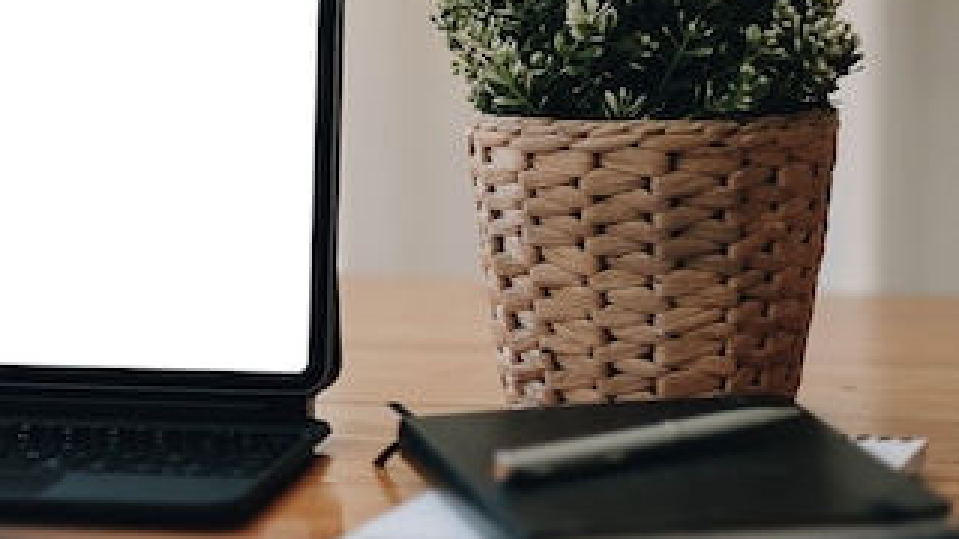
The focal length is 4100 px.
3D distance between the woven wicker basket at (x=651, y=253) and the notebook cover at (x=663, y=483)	0.17 meters
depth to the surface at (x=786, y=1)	1.66 meters
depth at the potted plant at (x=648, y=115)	1.67 meters
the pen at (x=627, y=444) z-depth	1.54 meters
